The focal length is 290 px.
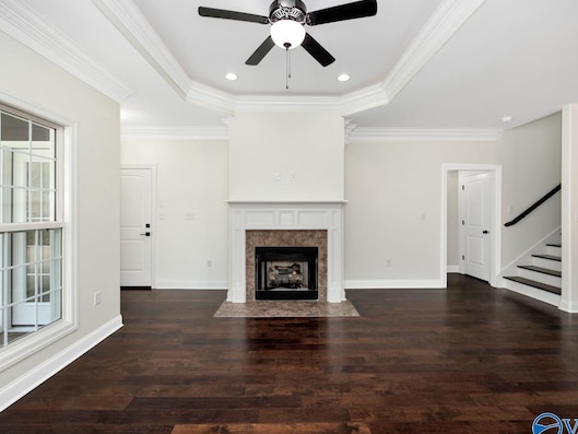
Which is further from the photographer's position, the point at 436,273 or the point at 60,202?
the point at 436,273

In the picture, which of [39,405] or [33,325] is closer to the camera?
[39,405]

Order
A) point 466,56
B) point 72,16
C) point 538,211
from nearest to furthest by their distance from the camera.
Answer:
point 72,16 < point 466,56 < point 538,211

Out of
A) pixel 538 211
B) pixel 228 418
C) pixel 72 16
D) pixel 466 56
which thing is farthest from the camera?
pixel 538 211

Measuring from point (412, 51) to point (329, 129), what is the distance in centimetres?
148

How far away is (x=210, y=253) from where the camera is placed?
191 inches

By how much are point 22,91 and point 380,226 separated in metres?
4.49

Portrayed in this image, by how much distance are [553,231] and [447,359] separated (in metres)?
3.98

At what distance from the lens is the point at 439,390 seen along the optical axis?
2.03 metres

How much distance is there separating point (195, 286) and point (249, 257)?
51.8 inches

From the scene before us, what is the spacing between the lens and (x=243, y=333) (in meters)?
3.04

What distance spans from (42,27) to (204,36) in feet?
3.83

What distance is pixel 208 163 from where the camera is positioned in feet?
15.9

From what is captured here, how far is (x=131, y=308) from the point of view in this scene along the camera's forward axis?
12.7ft

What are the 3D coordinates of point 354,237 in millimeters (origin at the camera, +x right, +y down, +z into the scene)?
(1101, 351, 4840)

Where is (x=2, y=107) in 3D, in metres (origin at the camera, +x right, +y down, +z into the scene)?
(-1.96, -0.75, 2.06)

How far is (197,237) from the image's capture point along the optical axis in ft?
15.9

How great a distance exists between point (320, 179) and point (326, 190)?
0.17 metres

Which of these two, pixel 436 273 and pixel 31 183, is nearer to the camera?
pixel 31 183

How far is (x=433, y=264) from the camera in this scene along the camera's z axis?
15.8ft

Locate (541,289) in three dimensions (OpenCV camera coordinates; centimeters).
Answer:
(358, 103, 403)

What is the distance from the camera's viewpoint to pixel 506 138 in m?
4.81

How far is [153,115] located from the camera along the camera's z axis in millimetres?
4178
